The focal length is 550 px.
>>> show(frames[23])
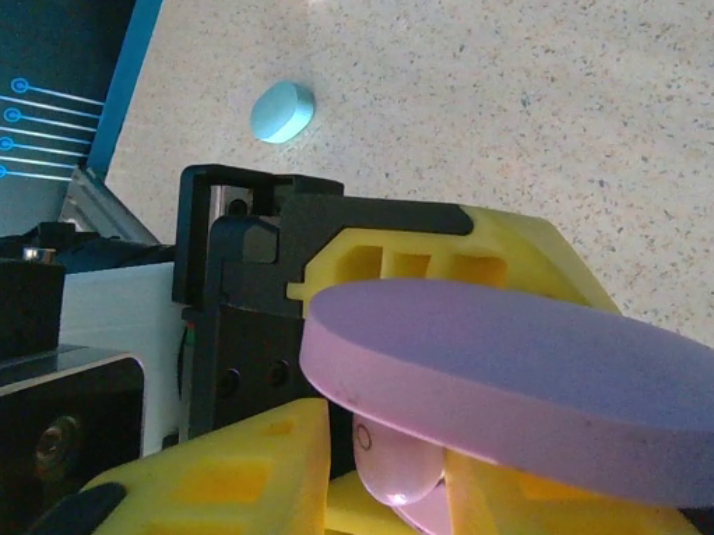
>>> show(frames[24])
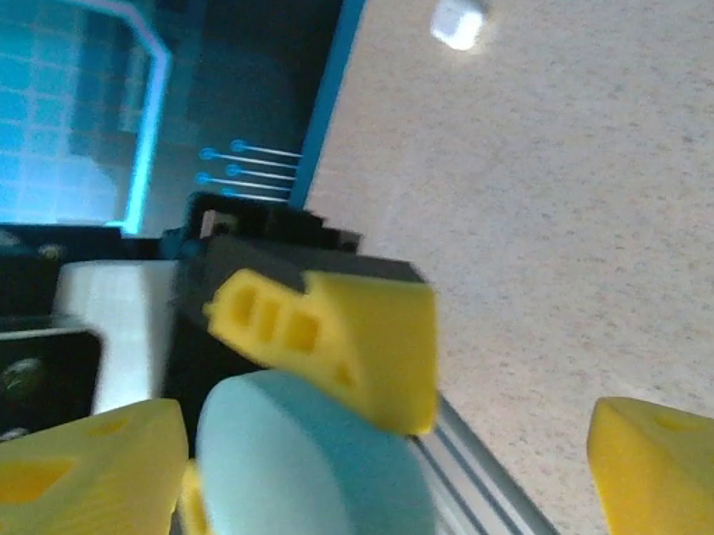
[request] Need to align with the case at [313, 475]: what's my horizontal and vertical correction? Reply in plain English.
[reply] Go 1.3cm left and 1.0cm down.
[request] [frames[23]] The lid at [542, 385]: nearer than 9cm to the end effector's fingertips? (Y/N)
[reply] Y
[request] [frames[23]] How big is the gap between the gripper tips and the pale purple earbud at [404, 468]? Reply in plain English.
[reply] Estimated at 0.8cm.
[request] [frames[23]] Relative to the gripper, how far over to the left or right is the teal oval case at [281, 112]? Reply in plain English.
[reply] Best guess: 8.2cm left.
